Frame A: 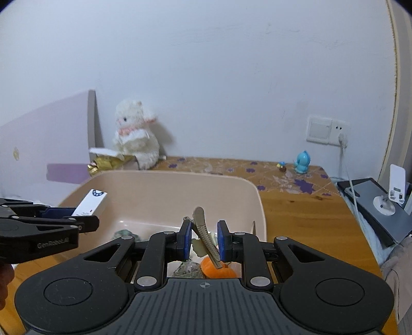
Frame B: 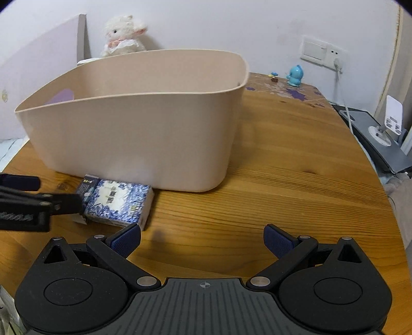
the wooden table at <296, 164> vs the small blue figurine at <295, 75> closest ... the wooden table
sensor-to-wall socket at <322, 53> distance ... 44.7 cm
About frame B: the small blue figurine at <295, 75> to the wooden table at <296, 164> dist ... 39.8 cm
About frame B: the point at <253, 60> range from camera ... 53.5 cm
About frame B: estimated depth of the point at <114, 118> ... 13.1 cm
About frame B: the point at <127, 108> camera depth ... 12.3 cm
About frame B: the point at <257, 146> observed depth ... 27.5 cm
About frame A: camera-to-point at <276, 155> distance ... 63.4 cm
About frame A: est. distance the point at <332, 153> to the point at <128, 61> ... 80.3 cm
